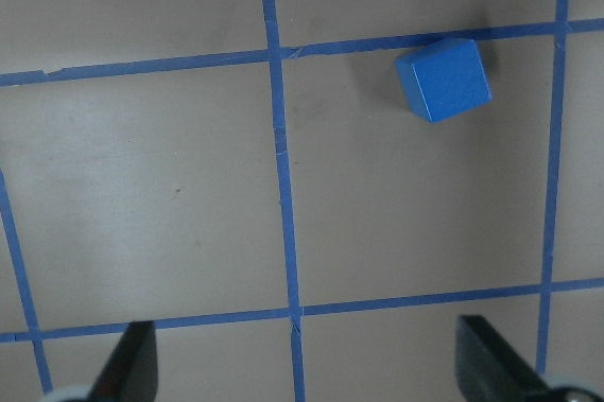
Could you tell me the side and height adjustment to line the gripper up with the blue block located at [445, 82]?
12.0 centimeters right, then 8.6 centimeters up

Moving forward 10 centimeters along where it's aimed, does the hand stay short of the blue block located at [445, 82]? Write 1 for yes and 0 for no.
1

